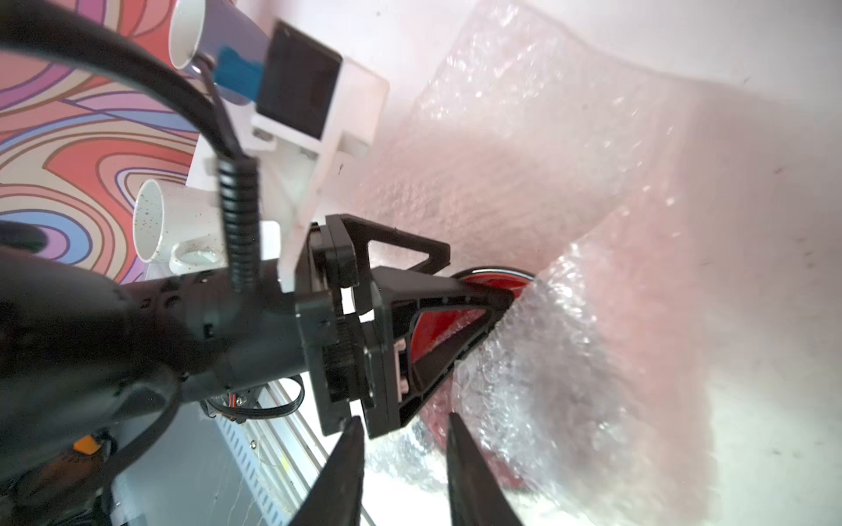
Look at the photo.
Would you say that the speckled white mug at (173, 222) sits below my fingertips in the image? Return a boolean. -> False.
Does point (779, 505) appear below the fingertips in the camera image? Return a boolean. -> True.
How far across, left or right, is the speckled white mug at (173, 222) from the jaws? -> That's 0.256 meters left.
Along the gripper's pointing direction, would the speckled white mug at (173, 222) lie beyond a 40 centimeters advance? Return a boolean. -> False
